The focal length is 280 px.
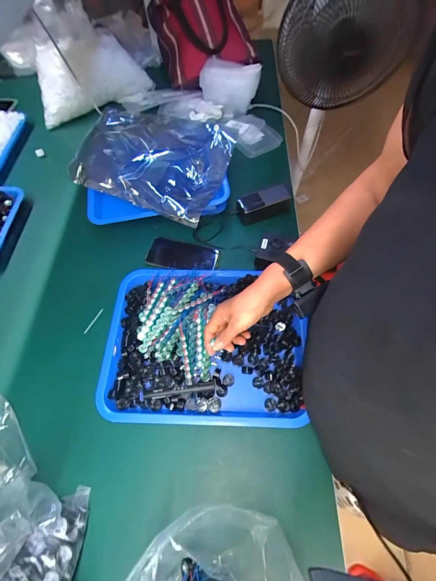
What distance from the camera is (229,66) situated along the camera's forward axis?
29.93 inches

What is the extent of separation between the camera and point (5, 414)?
50.8cm

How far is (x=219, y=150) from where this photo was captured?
0.666 m

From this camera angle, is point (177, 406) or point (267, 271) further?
point (177, 406)

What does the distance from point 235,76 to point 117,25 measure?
0.468 metres

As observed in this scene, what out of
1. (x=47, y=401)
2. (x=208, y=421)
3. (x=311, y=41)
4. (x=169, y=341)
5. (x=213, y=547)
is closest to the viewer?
(x=213, y=547)

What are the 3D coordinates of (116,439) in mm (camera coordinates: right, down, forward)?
(-212, 311, 588)

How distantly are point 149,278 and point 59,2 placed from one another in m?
0.708

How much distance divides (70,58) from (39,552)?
1.090m

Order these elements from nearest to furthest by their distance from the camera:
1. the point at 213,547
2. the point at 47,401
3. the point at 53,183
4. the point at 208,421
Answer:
1. the point at 213,547
2. the point at 208,421
3. the point at 47,401
4. the point at 53,183

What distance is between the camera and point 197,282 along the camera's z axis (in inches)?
22.55

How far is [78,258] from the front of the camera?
26.85 inches

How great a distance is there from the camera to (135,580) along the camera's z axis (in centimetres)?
30.6

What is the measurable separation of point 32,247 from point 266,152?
704 mm

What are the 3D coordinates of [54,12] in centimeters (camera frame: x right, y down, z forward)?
(-40.9, -69.8, 70.8)

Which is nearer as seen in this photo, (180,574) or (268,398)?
(180,574)

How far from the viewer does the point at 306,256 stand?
1.357 ft

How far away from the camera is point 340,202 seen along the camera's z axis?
0.387 meters

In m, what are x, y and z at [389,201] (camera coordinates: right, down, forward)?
(0.162, -0.084, 0.267)

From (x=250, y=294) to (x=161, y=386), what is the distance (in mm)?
242

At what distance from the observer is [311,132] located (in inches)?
37.68

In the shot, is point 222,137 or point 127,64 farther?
point 127,64

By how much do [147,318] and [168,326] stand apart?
4.3 cm
